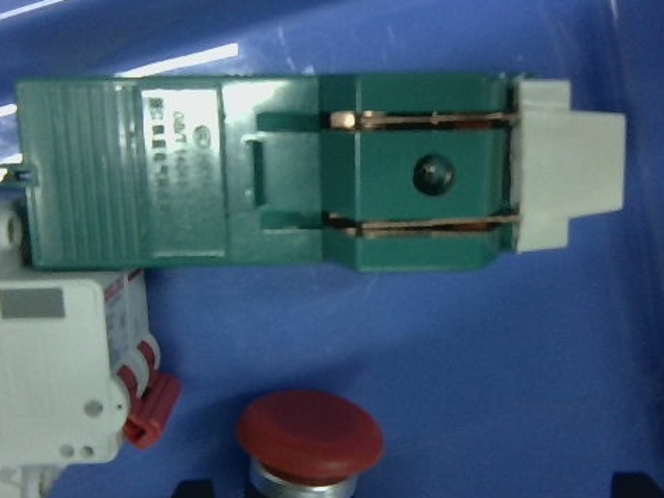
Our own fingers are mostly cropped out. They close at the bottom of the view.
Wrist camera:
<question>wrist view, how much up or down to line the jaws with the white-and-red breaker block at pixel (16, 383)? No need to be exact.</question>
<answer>up 0.03 metres</answer>
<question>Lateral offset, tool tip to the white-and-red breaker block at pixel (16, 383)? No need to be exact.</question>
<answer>left 0.09 metres</answer>
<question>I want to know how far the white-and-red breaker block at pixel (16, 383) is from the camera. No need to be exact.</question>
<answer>0.15 metres</answer>
